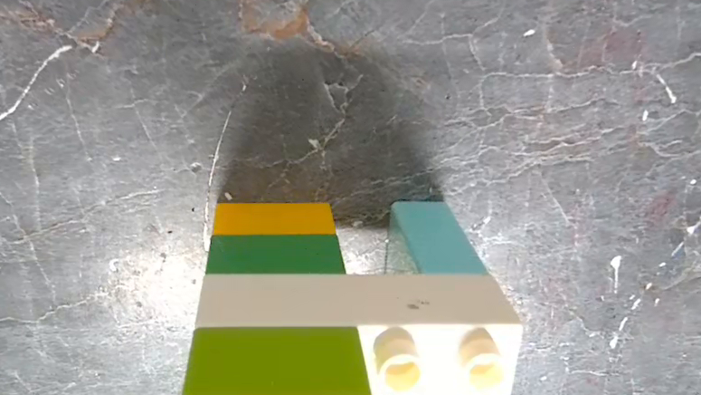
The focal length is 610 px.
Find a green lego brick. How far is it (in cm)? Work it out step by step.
Location: (254, 361)
Edges: (188, 362), (363, 362)
Size in pixels = 363 - 188 = 175 px
Physical size ≈ 3.0 cm
Distance from the camera = focal length × physical size / size in pixels = 610 × 3.0 / 175 = 10.5 cm
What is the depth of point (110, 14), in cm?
14.9
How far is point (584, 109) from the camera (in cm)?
16.2
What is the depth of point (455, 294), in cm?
12.6
